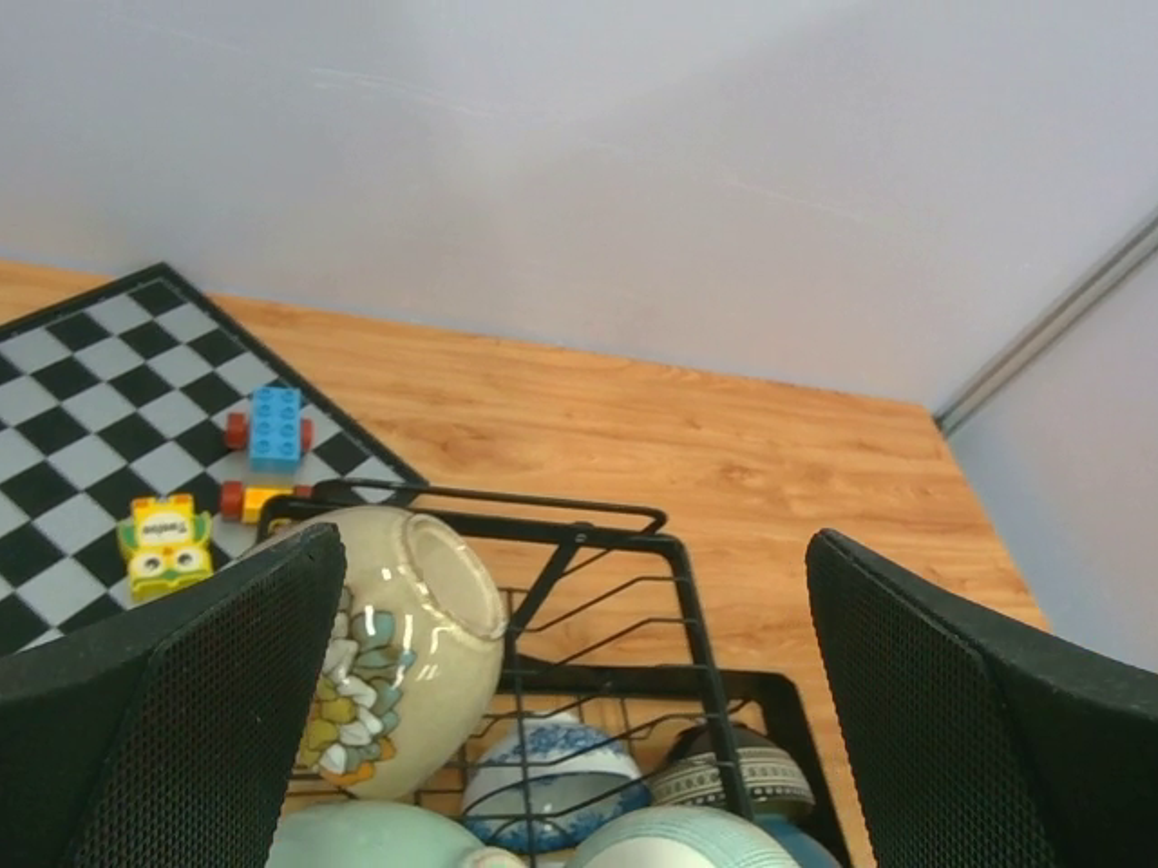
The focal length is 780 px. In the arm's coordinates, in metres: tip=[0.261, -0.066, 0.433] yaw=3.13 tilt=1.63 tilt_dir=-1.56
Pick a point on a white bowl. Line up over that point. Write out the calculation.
White bowl: pixel (569, 764)
Spot straight below the gripper: (399, 809)
Offset right in the image ≈ 0.111 m
Offset up in the image ≈ 0.082 m
Image right, in the arm's axes = (cos(yaw), sin(yaw)) = (cos(3.13), sin(3.13)) = (-1.000, 0.012)
Image up, in the arm's axes = (-sin(yaw), cos(yaw)) = (-0.012, -1.000)
Move = offset right · image right + offset up · image up = 0.111 · (-1.000, 0.012) + 0.082 · (-0.012, -1.000) = (-0.112, -0.081) m
Target = tip + move = (0.261, -0.066) + (-0.112, -0.081) = (0.149, -0.147) m
Length of the move = √((-0.112)² + (-0.081)²) = 0.138 m
Lined up already (within 0.02 m)? 0.138 ≥ 0.02, so no
